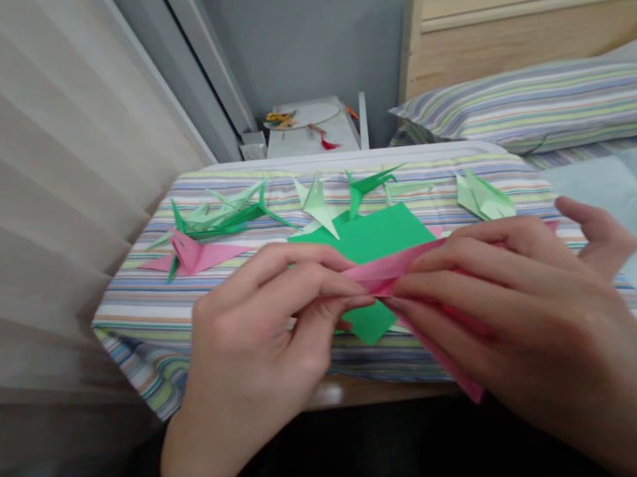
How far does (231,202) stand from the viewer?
13.57 inches

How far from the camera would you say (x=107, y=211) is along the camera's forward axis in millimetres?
339

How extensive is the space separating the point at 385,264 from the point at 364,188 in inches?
8.54

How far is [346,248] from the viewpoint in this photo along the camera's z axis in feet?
0.975

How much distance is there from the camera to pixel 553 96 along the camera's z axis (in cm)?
60.9

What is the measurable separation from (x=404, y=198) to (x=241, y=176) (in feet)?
0.786

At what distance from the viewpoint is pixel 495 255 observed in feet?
0.395

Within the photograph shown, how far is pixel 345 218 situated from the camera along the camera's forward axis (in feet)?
1.078

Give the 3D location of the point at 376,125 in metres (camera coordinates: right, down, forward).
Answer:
(0.234, -0.609, 1.124)

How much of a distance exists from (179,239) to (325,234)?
15.7 centimetres

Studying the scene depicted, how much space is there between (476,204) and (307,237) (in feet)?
0.623

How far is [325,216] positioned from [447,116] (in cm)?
56.7

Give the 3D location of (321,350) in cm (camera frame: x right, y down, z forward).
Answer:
(0.2, 7.1, 13.4)

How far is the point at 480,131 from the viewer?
0.580 meters

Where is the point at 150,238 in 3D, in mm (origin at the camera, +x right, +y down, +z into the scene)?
(-211, -1, 353)

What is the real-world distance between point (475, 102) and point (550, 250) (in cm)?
69.6

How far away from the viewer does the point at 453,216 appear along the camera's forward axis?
313mm

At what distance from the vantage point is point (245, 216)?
337 mm
